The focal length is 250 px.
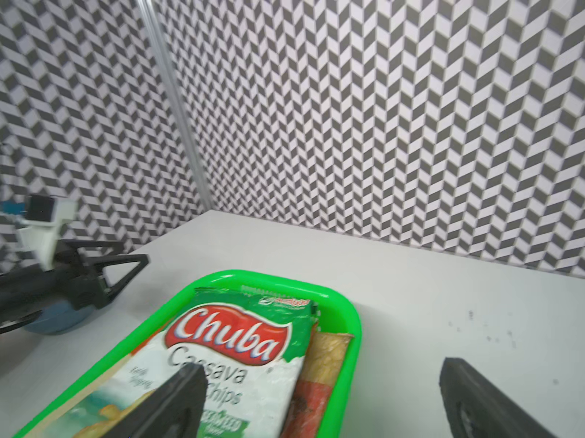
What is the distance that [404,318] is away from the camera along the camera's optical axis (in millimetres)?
395

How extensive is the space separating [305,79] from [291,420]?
566mm

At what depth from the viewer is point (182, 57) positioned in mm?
708

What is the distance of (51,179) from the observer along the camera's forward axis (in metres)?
0.590

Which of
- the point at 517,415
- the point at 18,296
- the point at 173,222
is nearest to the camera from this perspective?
the point at 517,415

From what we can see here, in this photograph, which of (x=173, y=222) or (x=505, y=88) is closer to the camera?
(x=505, y=88)

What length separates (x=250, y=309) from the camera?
28.8 centimetres

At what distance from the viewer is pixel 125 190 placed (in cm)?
71.5

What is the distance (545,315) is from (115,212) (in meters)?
0.967

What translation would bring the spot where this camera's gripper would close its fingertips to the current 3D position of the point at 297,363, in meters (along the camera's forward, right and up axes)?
(0.136, -0.003, -0.074)

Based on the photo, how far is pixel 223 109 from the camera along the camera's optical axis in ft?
2.323

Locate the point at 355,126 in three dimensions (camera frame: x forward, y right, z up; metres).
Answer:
(0.541, 0.141, 0.190)

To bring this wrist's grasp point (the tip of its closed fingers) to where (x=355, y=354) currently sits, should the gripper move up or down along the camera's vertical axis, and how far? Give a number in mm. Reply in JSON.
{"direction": "down", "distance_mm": 78}

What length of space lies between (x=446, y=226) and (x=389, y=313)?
0.252m

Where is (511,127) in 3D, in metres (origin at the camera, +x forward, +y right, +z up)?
(0.411, 0.377, 0.148)

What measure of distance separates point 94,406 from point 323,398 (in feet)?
0.667

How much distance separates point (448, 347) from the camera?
0.341 metres

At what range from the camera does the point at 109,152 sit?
0.671m

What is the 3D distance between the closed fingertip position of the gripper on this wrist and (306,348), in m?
0.167

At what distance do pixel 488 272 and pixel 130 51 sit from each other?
97.0 centimetres

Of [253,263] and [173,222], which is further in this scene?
[173,222]

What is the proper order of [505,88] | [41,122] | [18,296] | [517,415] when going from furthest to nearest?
[41,122] > [505,88] > [18,296] > [517,415]

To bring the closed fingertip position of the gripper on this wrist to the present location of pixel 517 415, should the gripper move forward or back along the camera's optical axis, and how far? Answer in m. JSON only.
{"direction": "back", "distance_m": 0.034}

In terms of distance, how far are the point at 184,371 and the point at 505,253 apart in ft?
2.054

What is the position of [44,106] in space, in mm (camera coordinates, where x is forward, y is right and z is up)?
(565, -537, 228)

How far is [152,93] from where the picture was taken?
0.736m

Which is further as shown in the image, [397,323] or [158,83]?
[158,83]
